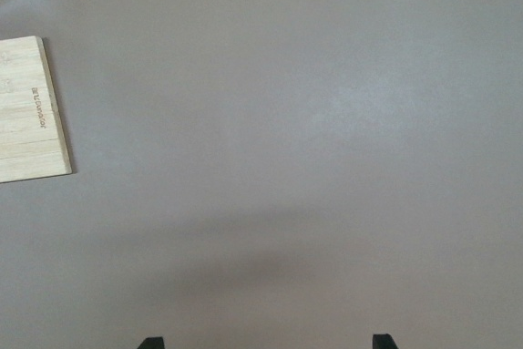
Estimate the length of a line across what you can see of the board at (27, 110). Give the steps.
True span ≈ 23.9 cm
Opposite edges: (18, 38), (36, 178)
Span in pixels = √((36 − 18)² + (178 − 38)²) = 141 px
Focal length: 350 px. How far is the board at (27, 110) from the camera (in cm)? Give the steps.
Depth = focal length × true span ÷ span in pixels = 350 × 23.9 ÷ 141 = 59.3 cm
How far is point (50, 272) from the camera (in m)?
0.69
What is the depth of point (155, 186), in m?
0.65
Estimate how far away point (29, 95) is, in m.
0.62
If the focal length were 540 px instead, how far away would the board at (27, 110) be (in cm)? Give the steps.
Depth = focal length × true span ÷ span in pixels = 540 × 23.9 ÷ 141 = 91.5 cm
